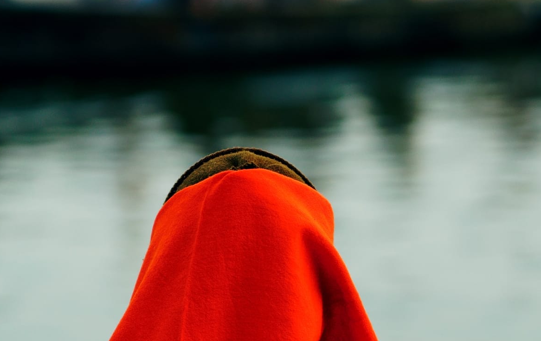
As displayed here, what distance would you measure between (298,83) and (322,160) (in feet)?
16.5

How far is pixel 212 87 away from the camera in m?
13.0

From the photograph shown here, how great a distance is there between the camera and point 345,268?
1011 mm

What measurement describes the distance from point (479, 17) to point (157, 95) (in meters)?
4.94

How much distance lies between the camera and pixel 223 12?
13.7 m

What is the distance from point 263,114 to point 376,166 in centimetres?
278

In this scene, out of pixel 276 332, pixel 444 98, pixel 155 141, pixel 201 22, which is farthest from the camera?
pixel 201 22

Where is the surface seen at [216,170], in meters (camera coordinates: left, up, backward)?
(0.05, 0.00, -1.02)

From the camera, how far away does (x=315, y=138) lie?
9204 millimetres

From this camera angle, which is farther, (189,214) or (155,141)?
(155,141)

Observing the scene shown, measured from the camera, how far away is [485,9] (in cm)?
1536

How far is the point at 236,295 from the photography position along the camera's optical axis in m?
0.96

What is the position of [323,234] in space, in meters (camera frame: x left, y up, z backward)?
(-0.04, -0.05, -1.00)

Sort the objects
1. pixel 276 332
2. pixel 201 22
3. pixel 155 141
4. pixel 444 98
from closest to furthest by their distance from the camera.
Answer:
pixel 276 332
pixel 155 141
pixel 444 98
pixel 201 22

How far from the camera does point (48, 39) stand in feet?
44.3

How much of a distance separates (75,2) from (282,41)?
2.51 metres

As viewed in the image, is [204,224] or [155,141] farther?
[155,141]

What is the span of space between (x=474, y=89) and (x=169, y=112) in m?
3.19

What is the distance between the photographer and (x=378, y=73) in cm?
1402

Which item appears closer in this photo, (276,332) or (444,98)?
(276,332)

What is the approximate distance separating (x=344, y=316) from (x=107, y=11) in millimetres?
12573

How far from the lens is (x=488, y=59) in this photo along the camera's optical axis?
15238mm

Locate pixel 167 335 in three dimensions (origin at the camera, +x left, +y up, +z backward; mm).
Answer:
(80, -129, -941)
